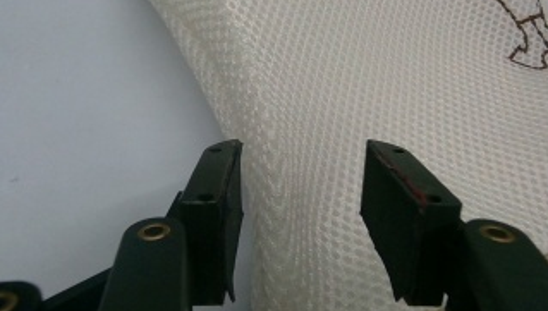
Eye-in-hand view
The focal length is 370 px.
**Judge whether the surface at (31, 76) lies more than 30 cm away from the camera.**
No

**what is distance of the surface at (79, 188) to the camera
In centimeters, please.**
About 14.0 cm from the camera.

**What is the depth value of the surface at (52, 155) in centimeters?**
Depth: 14.5 cm.

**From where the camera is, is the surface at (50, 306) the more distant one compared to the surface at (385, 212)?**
No

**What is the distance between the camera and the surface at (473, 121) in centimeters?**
I'd estimate 18.3 cm.

